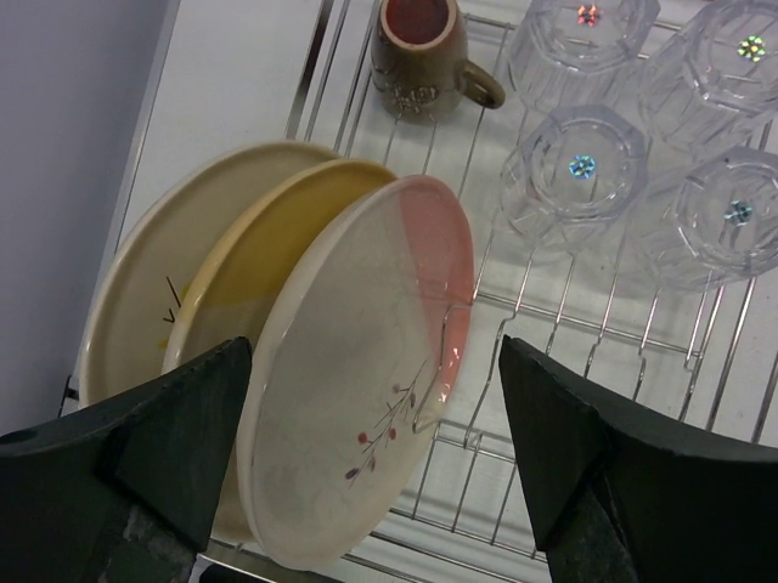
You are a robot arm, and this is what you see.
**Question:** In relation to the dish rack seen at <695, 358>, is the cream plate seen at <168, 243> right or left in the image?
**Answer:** left

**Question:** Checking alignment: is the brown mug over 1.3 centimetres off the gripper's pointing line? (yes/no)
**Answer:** yes

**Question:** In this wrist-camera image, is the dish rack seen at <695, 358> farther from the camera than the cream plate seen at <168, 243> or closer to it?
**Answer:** farther

